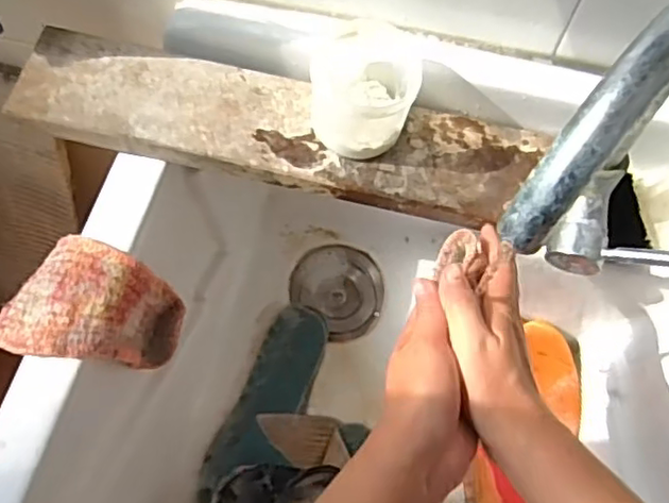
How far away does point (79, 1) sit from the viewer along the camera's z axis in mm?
641

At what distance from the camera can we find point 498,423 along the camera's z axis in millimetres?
386

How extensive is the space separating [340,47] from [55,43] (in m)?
0.259

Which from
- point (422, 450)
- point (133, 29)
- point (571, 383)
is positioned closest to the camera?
point (422, 450)

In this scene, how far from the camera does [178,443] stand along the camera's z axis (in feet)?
2.304

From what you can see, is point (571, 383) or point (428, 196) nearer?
point (428, 196)

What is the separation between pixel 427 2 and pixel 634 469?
0.442 m

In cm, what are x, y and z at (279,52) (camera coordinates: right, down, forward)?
(-4.9, -17.9, 56.9)

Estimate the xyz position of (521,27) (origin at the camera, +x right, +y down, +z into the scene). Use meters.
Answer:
(0.157, -0.189, 0.525)

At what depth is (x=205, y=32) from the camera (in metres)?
0.585

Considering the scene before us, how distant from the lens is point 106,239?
552mm

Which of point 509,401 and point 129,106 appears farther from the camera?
point 129,106

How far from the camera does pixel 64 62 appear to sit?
56.9 cm

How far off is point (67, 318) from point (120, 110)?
177mm

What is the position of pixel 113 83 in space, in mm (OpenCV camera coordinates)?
(-195, -149, 565)

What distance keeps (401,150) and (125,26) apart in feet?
1.051

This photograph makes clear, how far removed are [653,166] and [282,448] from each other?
0.476 m

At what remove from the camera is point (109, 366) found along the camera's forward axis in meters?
0.549

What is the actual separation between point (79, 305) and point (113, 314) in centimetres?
2.7

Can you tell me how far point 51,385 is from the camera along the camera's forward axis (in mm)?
511

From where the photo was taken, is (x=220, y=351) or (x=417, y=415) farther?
(x=220, y=351)

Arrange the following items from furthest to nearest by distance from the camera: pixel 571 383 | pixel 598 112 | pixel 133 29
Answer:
pixel 571 383 → pixel 133 29 → pixel 598 112

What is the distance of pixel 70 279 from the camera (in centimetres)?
53.8
